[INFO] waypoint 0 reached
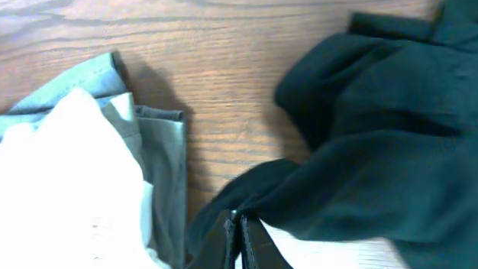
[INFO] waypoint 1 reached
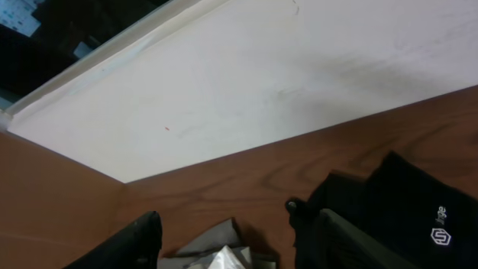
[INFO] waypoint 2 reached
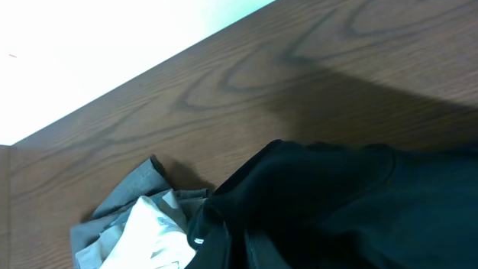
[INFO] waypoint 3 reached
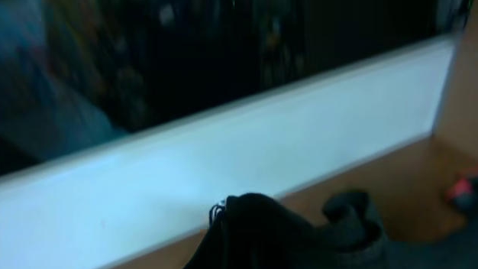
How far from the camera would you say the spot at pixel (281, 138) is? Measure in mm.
784
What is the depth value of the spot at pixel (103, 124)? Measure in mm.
634
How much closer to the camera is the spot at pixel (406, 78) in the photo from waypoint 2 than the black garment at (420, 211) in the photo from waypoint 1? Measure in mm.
83
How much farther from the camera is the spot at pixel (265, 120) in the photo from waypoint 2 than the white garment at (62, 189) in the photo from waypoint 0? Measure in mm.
192
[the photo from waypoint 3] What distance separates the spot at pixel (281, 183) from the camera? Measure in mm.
876
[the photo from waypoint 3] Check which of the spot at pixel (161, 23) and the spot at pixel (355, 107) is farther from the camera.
spot at pixel (355, 107)
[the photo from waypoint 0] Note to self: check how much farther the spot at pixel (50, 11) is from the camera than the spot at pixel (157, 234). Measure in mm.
118
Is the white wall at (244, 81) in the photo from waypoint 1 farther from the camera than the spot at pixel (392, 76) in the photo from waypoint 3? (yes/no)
No
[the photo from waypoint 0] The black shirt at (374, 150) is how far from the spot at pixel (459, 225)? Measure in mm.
91
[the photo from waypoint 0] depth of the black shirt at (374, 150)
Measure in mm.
219
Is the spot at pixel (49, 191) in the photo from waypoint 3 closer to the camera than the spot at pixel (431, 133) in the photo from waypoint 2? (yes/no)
No
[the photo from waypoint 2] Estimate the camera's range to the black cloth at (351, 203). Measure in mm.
281
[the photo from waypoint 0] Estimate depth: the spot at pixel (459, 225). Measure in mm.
207
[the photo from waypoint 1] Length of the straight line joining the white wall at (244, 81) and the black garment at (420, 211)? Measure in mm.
366
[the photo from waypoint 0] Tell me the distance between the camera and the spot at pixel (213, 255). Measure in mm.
61
